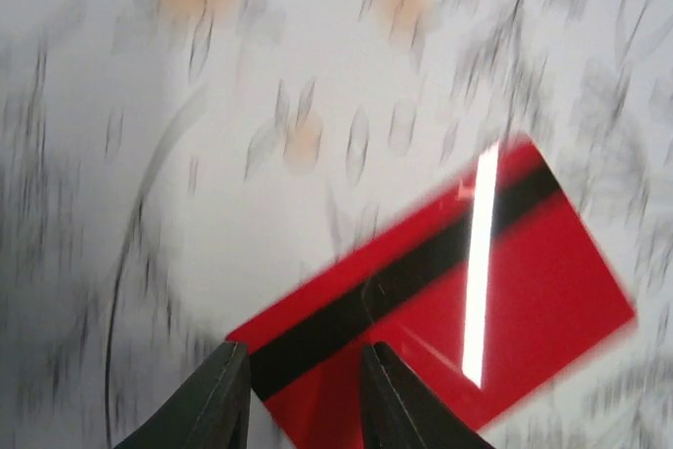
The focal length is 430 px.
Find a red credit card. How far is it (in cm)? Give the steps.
Location: (481, 286)
Edges: (284, 428), (580, 221)
Span in pixels = sqrt((580 - 284)**2 + (428 - 221)**2) = 361 px
Physical span ~ 8.4 cm
Depth = focal length * physical span / span in pixels = 430 * 8.4 / 361 = 10.0 cm
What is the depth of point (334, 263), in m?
0.097
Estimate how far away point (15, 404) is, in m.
0.095
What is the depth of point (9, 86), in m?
0.092
